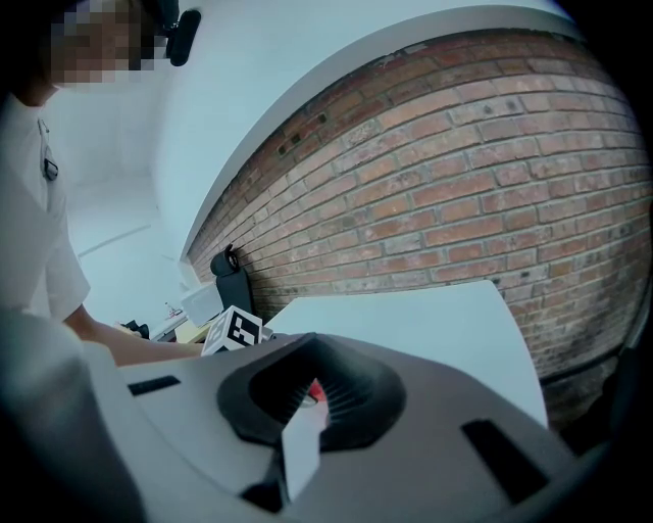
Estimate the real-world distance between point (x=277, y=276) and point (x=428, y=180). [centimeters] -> 76.7 centimetres
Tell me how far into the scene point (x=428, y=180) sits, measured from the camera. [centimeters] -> 33.3 centimetres
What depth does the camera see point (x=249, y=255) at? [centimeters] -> 88.1 centimetres
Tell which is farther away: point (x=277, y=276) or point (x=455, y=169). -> point (x=277, y=276)
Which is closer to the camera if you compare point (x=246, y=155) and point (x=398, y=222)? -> point (x=398, y=222)
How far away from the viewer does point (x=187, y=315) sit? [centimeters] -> 86.8 centimetres
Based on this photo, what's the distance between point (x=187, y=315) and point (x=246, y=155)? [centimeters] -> 112.0 centimetres
